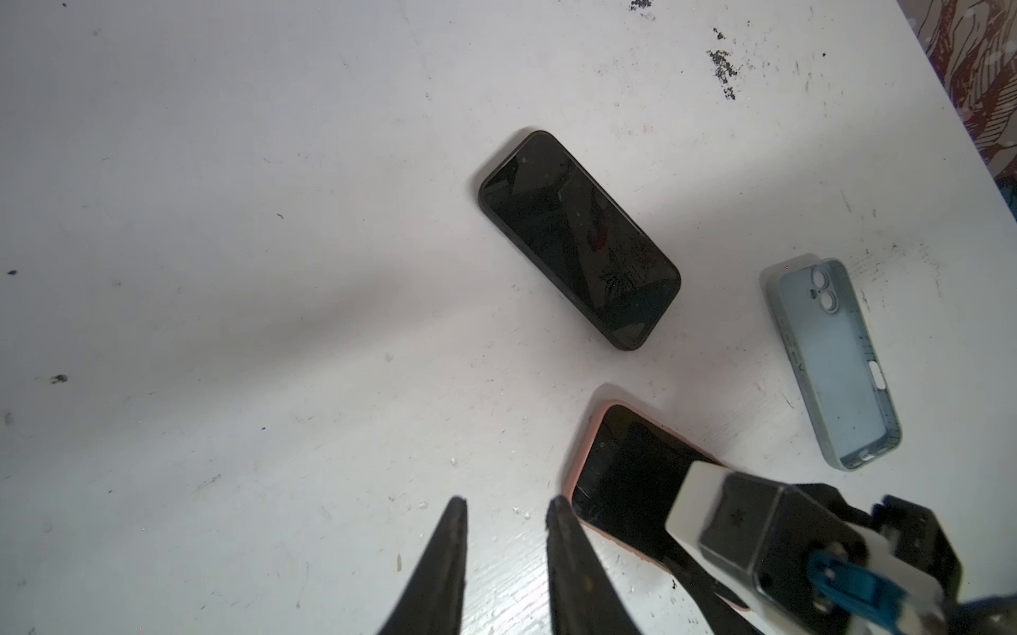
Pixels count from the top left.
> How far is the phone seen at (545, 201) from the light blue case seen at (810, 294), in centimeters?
24.1 centimeters
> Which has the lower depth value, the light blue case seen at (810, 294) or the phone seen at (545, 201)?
The phone
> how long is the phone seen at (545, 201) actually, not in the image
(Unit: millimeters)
148 millimeters
